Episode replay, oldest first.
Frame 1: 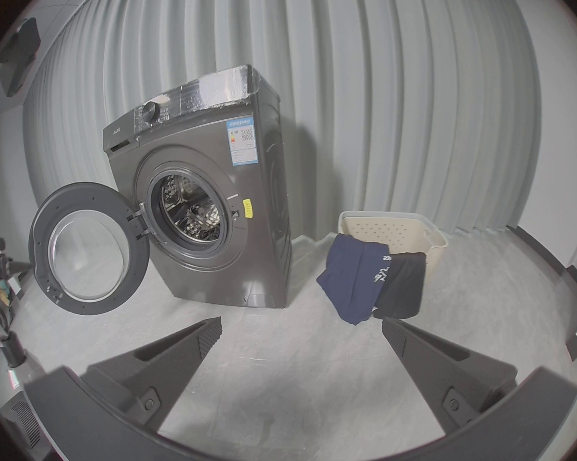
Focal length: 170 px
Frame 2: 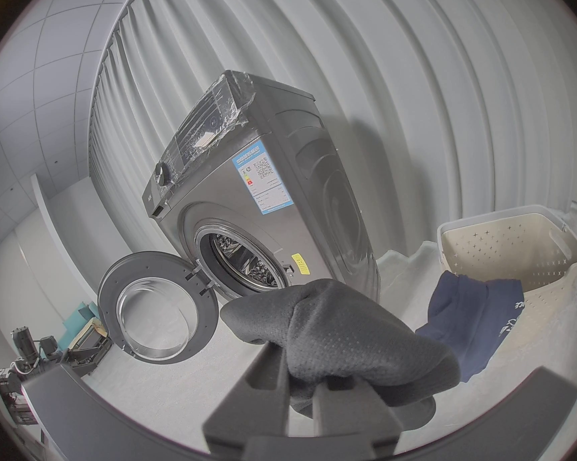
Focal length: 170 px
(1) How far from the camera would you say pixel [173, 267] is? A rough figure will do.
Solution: 52 cm
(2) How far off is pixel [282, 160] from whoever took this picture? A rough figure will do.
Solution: 25 cm
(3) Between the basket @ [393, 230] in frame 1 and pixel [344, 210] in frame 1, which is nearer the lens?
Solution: The basket @ [393, 230] in frame 1
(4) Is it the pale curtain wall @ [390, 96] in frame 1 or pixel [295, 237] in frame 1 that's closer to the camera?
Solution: The pale curtain wall @ [390, 96] in frame 1
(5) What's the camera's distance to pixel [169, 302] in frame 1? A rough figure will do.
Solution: 77 cm
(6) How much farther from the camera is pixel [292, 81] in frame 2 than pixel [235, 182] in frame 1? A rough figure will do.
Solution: 12 cm
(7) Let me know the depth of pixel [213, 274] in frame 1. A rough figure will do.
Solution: 64 cm
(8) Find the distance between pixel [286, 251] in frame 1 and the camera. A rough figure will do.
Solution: 77 cm
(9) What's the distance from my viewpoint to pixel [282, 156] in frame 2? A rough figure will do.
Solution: 25 cm
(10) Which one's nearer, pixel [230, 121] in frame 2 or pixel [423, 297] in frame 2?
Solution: Pixel [230, 121] in frame 2
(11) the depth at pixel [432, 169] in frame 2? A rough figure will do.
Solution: 56 cm
